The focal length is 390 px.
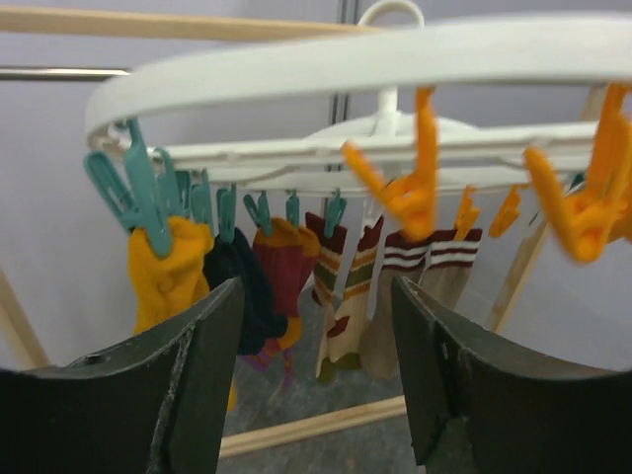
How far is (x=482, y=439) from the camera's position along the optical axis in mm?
66

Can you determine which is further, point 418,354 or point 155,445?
point 418,354

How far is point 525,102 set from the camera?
1.760ft

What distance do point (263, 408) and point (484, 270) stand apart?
44.1 cm

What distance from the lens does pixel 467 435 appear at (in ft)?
0.23

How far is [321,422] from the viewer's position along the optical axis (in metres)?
0.61

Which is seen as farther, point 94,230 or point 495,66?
point 94,230

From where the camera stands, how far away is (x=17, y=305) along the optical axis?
1.154ft

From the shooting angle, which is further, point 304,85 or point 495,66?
point 304,85

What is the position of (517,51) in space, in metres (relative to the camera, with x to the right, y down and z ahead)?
(0.050, -0.047, 0.097)

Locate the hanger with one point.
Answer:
[346,60]

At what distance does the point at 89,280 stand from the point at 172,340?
0.54 m

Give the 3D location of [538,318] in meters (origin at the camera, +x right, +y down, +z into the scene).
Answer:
(0.350, 0.129, 0.619)

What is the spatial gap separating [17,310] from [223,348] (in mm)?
349

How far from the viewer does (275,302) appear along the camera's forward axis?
1.575 feet

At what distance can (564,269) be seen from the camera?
22.14 inches

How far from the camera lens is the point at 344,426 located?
0.64 meters

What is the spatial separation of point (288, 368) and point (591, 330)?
49.9 cm
